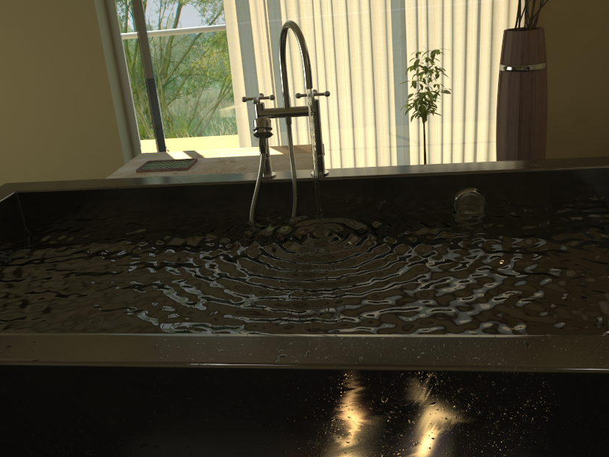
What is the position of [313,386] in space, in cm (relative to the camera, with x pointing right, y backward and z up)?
(1, -103, -25)

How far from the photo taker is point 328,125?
4.09m

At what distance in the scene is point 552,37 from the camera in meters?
3.75

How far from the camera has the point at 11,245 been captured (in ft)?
6.41

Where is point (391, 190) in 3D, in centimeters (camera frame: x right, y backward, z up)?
(26, -191, 11)

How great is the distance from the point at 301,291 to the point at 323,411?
477 mm

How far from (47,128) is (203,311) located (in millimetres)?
3444

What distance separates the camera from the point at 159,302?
152cm

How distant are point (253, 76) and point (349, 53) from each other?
0.61 metres

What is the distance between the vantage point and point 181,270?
1670 mm

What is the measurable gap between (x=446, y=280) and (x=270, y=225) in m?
0.60

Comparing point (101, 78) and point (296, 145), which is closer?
point (296, 145)

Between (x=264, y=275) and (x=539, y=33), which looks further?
(x=539, y=33)

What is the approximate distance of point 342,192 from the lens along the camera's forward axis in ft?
6.34

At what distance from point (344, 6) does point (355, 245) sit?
2482mm

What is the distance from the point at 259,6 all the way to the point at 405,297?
289 cm

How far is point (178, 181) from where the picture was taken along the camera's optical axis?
2.03m

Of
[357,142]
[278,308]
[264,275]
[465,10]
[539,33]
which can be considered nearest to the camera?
[278,308]

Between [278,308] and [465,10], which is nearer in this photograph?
[278,308]

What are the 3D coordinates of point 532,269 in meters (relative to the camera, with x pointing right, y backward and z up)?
(0.52, -1.51, -0.09)

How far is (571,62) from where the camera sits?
378 centimetres

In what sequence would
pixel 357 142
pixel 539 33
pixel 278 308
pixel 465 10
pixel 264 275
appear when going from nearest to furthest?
pixel 278 308, pixel 264 275, pixel 539 33, pixel 465 10, pixel 357 142

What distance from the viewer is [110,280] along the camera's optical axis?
1.65 metres
